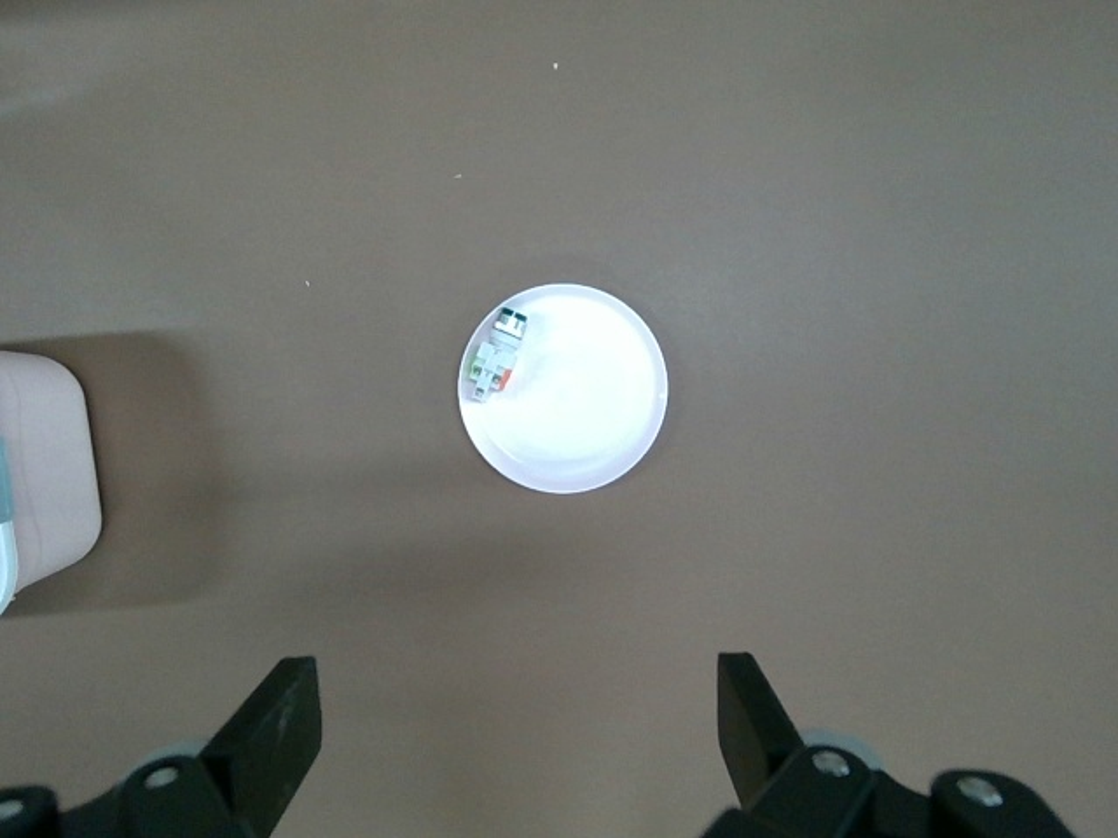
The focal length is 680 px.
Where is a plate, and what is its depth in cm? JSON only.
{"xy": [577, 418], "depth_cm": 61.2}
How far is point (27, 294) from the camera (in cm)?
62.1
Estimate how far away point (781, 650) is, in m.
0.625
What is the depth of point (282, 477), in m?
0.627
